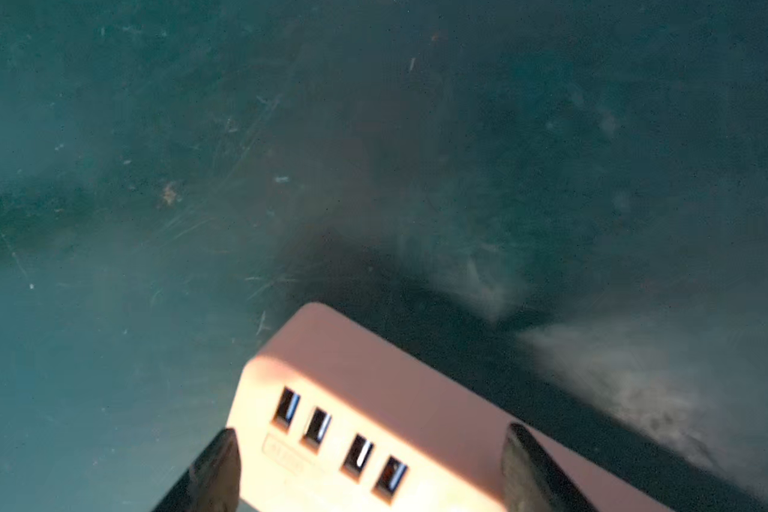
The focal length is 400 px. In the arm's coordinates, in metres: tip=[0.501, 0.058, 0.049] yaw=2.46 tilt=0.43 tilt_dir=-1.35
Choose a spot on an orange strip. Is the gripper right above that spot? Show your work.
Orange strip: at (409, 388)
Going straight down, the gripper lands at: (371, 443)
Error right in the picture ≈ 0.007 m
Error up in the picture ≈ 0.008 m
Picture right, in the arm's axes = (cos(yaw), sin(yaw)) = (cos(2.46), sin(2.46)) = (-0.777, 0.630)
Picture up, in the arm's axes = (-sin(yaw), cos(yaw)) = (-0.630, -0.777)
Move = error right × picture right + error up × picture up = 0.007 × (-0.777, 0.630) + 0.008 × (-0.630, -0.777) = (-0.010, -0.002) m
New position = tip + move = (0.501, 0.058) + (-0.010, -0.002) = (0.491, 0.056) m
Distance to move = √((-0.010)² + (-0.002)²) = 0.010 m
Lined up (within 0.02 m)? 0.010 < 0.02, so yes
